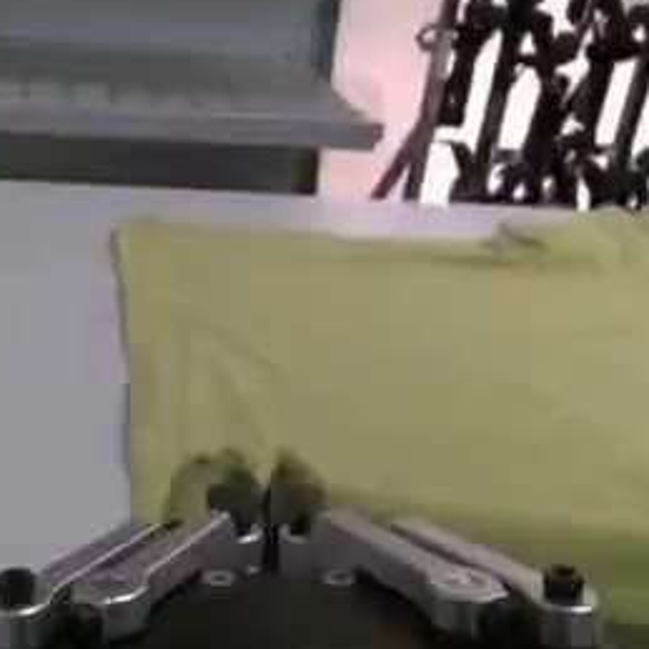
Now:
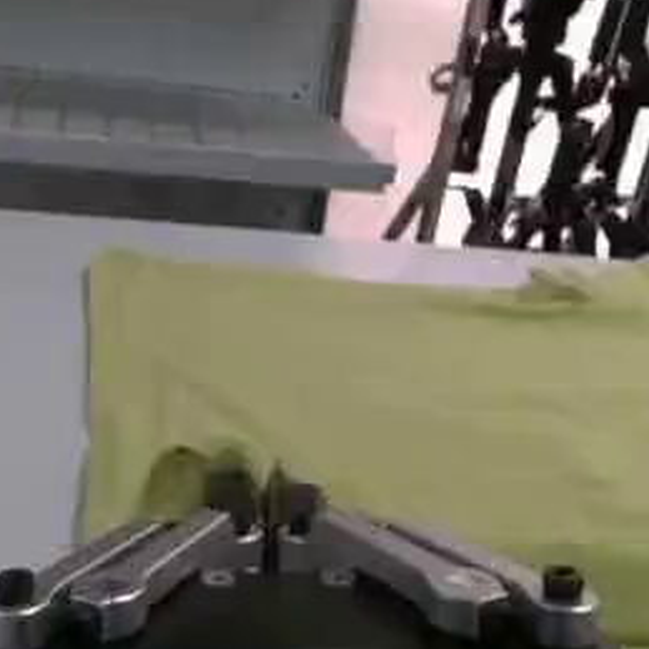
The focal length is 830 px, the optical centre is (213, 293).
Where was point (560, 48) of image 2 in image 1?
[539, 6]
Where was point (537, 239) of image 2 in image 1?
[520, 189]
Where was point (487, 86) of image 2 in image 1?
[470, 44]
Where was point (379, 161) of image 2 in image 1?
[368, 120]
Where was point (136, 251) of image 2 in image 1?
[154, 213]
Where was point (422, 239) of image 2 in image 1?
[409, 194]
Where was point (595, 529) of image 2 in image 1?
[540, 426]
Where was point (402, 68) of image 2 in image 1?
[388, 30]
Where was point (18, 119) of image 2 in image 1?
[26, 90]
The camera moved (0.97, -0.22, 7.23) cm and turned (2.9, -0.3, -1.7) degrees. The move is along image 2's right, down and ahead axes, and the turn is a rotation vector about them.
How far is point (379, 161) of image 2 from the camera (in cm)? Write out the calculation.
Match in image 1: (368, 120)
Lens distortion: small
Without the rotation = (368, 120) rotated by (-2.9, 0.3, 1.7) degrees = (375, 168)
Disparity in y = 168 - 161 = 7 px, too small to triangulate
Estimated depth ≈ 106.6 cm
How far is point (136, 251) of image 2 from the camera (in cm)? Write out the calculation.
Match in image 1: (154, 213)
Lens distortion: small
Without the rotation = (154, 213) rotated by (-2.9, 0.3, 1.7) degrees = (160, 254)
Disparity in x = 160 - 136 = 24 px
Pixels from centre = 160 - 213 = -53 px
Depth = (focal length · move right - pixels from centre · move ahead) / disparity = (830 · 0.97 - (-53) · 7.23) / 24 = (805.1 - (-383.19)) / 24 = 1188.29 / 24 = 49.5 cm
